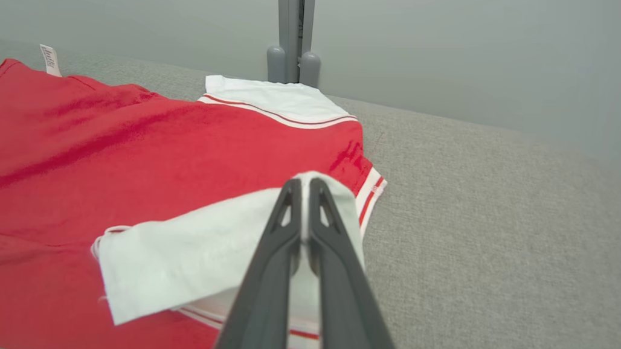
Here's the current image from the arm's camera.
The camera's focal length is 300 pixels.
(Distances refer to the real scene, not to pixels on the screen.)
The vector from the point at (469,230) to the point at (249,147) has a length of 0.19 meters.
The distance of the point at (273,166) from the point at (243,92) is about 0.12 meters.
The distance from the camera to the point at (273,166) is 0.25 meters.
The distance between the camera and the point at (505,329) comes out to 0.19 meters.
